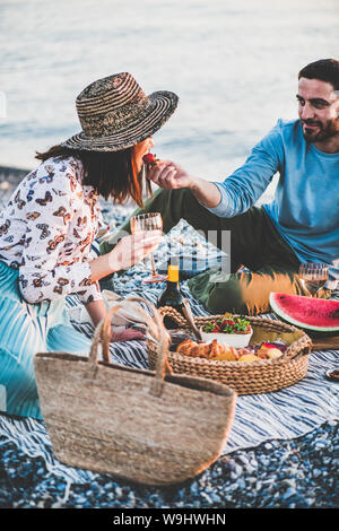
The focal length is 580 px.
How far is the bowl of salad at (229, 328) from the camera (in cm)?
333.0
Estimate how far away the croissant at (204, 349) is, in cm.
308.2
